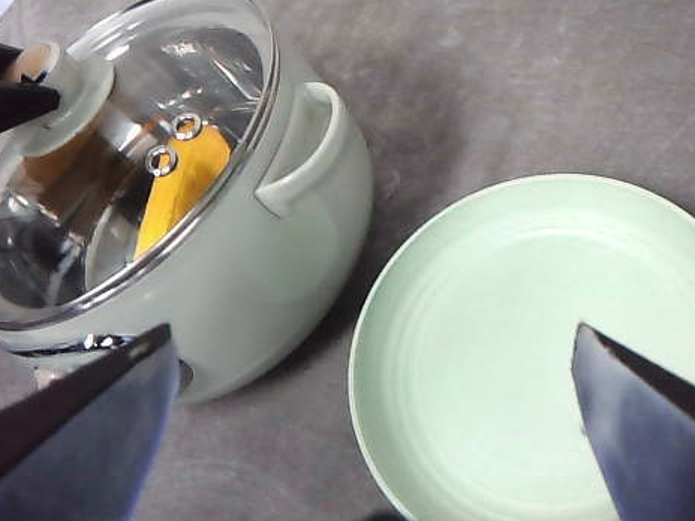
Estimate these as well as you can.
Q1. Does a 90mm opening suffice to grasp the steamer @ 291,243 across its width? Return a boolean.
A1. False

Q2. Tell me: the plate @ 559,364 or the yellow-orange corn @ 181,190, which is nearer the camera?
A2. plate

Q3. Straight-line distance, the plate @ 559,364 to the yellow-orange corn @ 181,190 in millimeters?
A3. 245

